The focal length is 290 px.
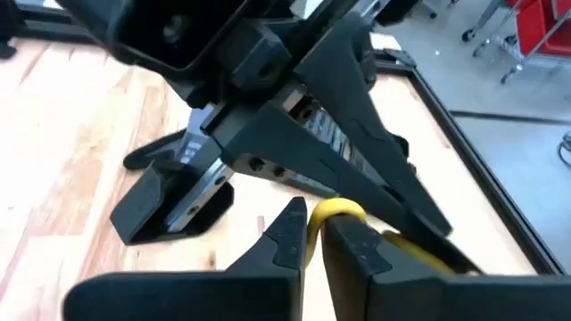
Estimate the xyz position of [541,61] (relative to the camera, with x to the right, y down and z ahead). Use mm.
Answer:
(2206, -874, 2487)

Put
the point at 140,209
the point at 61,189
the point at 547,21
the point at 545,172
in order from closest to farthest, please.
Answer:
the point at 140,209 < the point at 61,189 < the point at 545,172 < the point at 547,21

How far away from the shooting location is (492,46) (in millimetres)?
2856

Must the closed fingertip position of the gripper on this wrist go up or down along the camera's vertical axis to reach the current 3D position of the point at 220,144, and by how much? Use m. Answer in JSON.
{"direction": "up", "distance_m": 0.026}

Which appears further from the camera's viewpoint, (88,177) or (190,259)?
(88,177)

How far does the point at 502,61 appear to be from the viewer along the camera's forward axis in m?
2.779

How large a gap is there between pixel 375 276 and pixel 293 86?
0.081m

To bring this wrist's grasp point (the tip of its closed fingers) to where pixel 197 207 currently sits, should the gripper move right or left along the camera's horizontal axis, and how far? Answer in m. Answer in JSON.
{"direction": "left", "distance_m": 0.052}

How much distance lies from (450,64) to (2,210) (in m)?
2.995

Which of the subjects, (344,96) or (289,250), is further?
(344,96)

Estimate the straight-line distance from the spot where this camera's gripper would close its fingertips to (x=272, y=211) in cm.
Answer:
24.6

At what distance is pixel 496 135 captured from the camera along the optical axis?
1.993 meters

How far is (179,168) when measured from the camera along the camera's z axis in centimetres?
12.9

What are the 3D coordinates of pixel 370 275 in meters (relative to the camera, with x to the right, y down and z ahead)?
(0.017, 0.024, 0.060)

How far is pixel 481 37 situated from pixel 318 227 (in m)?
3.748

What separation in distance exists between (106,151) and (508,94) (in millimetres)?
2995

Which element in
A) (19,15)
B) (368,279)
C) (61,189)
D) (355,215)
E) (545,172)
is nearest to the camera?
(368,279)

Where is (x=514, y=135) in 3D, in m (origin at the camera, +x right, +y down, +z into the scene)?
(1.624, -0.197, 2.043)

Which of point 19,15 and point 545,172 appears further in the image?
point 545,172

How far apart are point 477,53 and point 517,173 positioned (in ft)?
5.266

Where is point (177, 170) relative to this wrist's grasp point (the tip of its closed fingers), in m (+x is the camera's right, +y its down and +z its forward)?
(-0.058, -0.015, 0.018)

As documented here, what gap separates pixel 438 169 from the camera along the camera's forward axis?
1.510ft

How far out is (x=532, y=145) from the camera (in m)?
1.999

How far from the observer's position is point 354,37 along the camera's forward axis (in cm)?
10.1

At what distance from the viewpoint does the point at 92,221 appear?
298 mm

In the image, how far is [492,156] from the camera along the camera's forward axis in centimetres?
182.8

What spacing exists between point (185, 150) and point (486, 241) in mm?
418
